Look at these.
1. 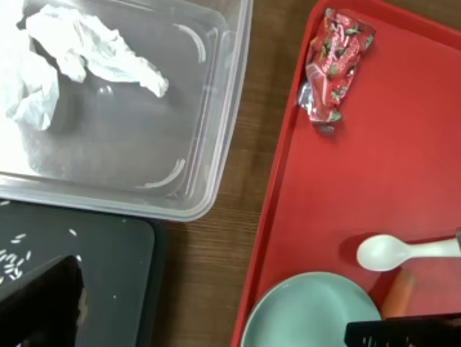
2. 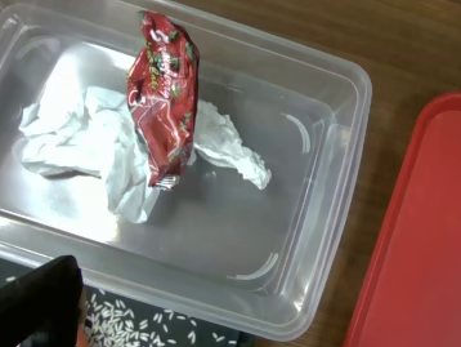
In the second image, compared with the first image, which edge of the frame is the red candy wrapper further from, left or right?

right

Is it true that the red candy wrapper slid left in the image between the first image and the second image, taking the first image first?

yes

